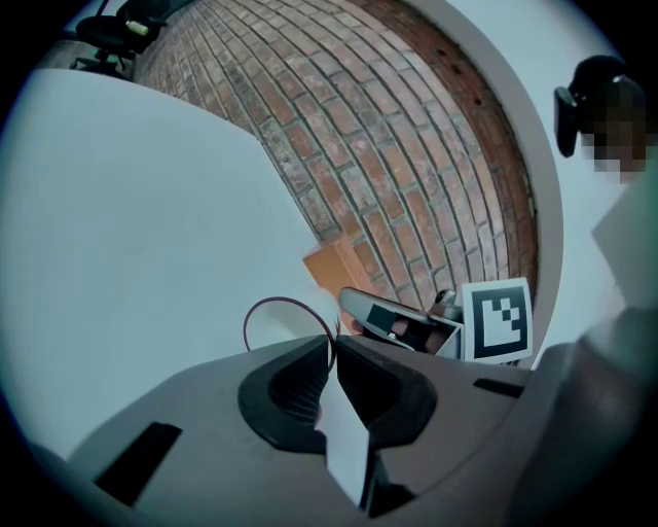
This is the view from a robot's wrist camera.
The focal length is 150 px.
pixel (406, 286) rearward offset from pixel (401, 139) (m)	0.12
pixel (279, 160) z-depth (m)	0.34
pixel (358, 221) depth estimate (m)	0.37
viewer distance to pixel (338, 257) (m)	0.27
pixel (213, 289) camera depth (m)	0.11
